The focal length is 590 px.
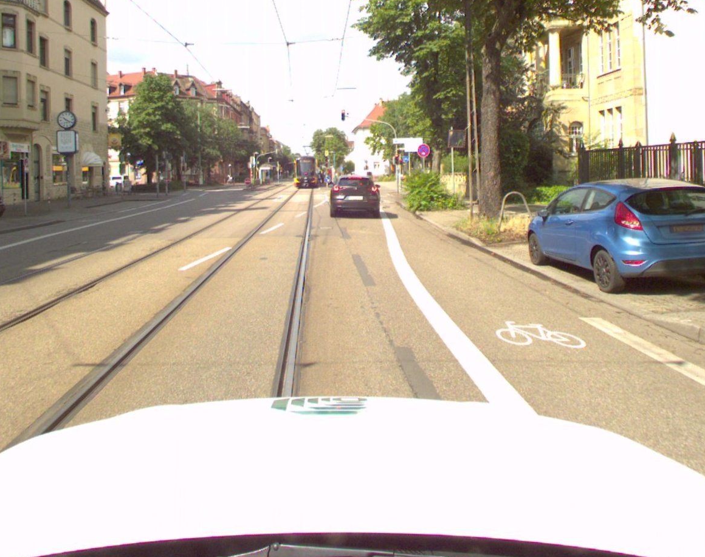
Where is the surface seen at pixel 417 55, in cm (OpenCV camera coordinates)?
(241, -822, 2115)

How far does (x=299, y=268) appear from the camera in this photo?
388 inches

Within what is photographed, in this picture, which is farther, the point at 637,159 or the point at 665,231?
the point at 637,159

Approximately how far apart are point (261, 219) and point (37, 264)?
10181mm

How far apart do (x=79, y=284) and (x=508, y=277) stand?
645cm

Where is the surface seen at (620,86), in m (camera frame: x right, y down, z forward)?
(12.72, -9.11, 27.94)

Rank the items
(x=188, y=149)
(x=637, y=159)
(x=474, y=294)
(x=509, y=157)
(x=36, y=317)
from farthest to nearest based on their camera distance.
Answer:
(x=188, y=149) > (x=509, y=157) > (x=637, y=159) > (x=474, y=294) > (x=36, y=317)

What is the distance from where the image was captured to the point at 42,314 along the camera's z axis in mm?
6751

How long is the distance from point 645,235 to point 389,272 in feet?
11.6

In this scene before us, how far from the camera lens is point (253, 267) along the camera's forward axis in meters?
9.88

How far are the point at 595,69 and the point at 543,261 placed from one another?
2403 cm

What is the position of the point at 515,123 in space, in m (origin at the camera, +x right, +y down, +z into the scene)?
(8.15, -7.80, 29.60)

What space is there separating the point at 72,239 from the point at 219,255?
239 inches

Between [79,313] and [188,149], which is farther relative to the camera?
[188,149]

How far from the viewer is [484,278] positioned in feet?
30.3

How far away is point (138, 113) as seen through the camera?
63.6 m

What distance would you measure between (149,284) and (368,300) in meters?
3.28

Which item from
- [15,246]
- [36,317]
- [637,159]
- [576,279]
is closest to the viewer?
[36,317]

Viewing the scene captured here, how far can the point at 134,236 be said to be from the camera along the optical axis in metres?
15.5

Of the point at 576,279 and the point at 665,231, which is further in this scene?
the point at 576,279

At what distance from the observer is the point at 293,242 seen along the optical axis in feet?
44.1

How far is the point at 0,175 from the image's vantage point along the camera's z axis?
3052cm

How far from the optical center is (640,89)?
26.6 meters
